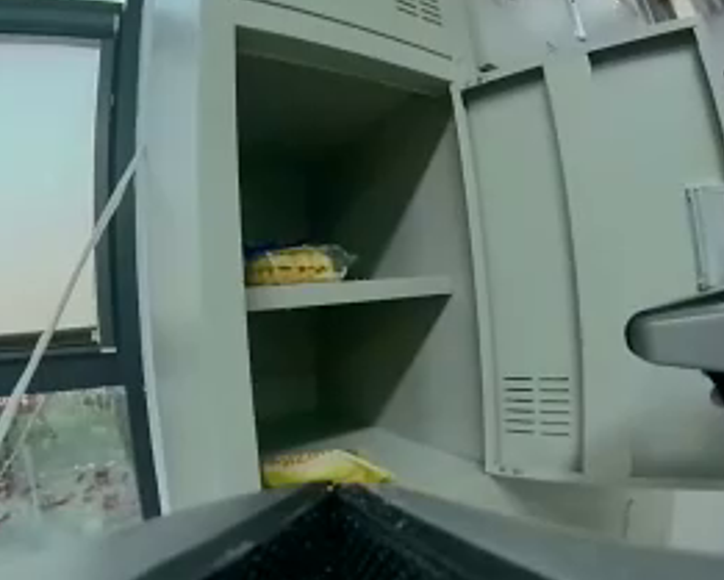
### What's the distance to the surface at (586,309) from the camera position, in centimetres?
From the lens, the surface at (586,309) is about 35.8 centimetres away.

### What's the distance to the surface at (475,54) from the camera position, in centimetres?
From the lens, the surface at (475,54) is about 44.4 centimetres away.

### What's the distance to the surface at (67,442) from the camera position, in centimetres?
From the lens, the surface at (67,442) is about 104.6 centimetres away.

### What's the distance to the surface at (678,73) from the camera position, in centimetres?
From the lens, the surface at (678,73) is about 30.4 centimetres away.

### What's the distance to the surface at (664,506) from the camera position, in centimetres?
From the lens, the surface at (664,506) is about 70.2 centimetres away.

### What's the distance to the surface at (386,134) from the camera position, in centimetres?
From the lens, the surface at (386,134) is about 55.0 centimetres away.

